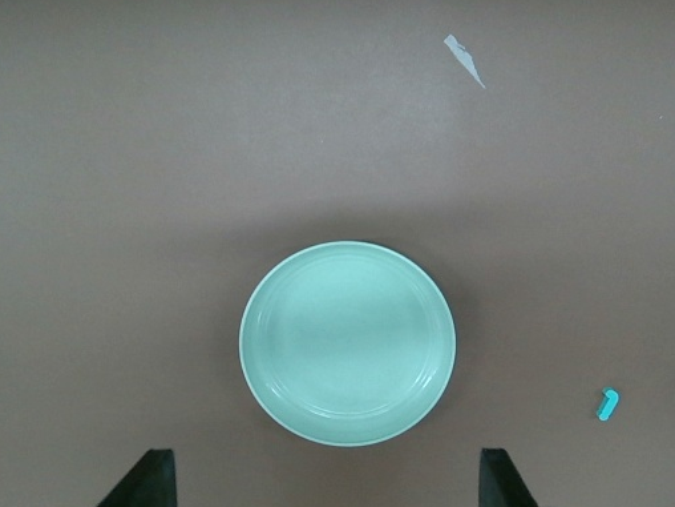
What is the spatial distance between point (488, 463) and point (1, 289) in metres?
0.512

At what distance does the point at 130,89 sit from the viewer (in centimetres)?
46.6

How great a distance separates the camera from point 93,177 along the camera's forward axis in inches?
18.93

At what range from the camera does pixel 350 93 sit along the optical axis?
458 millimetres

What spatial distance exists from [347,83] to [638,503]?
1.693 feet

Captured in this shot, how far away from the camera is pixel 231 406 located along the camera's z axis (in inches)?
20.25

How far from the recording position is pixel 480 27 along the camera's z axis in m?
0.444

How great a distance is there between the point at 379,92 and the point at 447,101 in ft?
0.199

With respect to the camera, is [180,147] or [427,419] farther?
[427,419]

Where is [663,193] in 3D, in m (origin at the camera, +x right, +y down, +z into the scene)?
(0.301, -0.055, 0.460)

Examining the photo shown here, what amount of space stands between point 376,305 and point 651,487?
350 millimetres

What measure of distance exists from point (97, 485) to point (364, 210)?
1.296 feet

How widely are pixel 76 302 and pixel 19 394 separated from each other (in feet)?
0.381

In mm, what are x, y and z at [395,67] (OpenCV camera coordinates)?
(51, -163, 453)

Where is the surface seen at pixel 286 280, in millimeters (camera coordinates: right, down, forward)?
(-47, 25, 478)

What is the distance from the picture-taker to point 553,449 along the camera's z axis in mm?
508

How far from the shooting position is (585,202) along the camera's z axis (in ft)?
1.526

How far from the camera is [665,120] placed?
0.449m

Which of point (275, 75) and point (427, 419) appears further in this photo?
point (427, 419)

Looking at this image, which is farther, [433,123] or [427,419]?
[427,419]

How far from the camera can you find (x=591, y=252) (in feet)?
1.549
